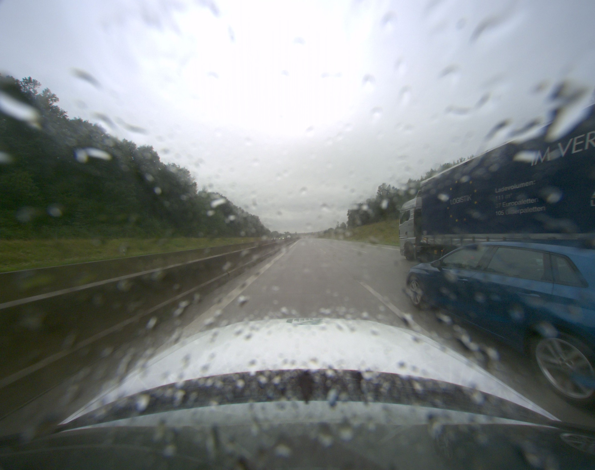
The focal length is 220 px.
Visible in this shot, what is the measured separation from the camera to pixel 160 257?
8.80 metres

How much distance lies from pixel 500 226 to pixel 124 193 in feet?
213

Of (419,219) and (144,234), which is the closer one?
(419,219)

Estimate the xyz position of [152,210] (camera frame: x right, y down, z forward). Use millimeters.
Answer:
(-44940, -6844, 67061)

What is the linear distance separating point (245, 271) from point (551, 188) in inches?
389

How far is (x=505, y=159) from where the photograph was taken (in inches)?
253

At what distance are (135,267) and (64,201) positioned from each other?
48207 mm

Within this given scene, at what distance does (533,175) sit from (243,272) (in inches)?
374

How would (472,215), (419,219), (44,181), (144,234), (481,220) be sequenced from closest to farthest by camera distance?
1. (481,220)
2. (472,215)
3. (419,219)
4. (44,181)
5. (144,234)

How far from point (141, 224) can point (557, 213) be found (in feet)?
231

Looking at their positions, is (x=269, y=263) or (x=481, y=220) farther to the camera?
(x=269, y=263)

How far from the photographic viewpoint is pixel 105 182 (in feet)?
163

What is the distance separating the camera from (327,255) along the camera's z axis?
15898 mm

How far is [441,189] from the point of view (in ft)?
31.2

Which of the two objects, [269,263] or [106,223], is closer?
[269,263]

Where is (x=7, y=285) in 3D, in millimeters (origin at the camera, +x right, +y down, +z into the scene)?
(-5600, 973, 4231)

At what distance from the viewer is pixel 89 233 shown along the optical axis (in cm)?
3956

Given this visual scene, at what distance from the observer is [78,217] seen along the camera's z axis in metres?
40.0

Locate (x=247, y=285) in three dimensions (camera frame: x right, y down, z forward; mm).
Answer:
(-1680, 1579, 6849)

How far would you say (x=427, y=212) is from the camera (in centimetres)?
1096

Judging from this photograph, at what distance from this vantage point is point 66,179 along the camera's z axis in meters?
42.3

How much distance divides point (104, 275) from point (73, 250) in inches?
1088

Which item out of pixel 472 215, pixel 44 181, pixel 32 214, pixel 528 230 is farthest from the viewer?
pixel 44 181
